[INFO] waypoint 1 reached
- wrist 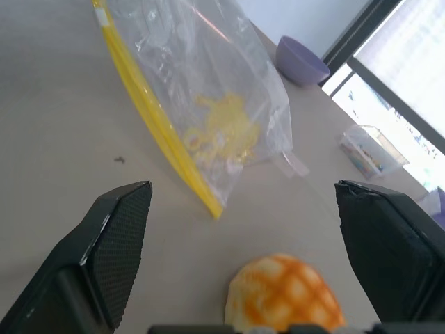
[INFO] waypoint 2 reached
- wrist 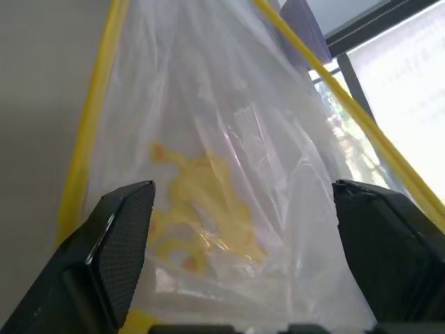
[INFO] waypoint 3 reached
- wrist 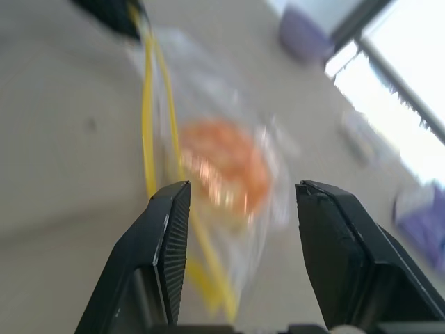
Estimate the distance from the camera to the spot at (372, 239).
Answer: Roughly 0.064 m
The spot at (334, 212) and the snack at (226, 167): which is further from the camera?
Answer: The snack at (226, 167)
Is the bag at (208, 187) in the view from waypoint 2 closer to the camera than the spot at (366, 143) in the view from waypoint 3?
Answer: Yes
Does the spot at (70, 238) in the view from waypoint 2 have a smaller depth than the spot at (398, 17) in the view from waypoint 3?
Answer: Yes
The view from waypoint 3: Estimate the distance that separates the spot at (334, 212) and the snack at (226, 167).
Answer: Roughly 0.145 m
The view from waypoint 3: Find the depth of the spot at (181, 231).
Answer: Roughly 0.081 m
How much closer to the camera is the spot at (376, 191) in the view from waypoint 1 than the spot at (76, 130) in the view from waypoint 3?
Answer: 0.109 m
